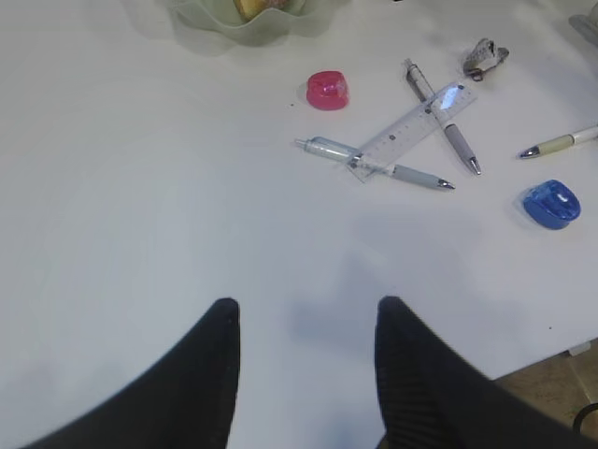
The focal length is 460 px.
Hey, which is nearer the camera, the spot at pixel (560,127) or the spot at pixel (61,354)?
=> I'd say the spot at pixel (61,354).
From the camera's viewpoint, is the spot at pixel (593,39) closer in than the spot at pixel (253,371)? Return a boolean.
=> false
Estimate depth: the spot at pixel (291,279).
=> About 36.6cm.
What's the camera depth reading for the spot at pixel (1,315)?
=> Looks like 34.1cm.
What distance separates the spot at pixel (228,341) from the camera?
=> Roughly 10.1cm from the viewpoint.
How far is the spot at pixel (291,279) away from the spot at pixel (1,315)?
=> 21.6cm or so.
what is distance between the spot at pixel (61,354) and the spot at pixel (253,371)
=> Approximately 13.7cm.
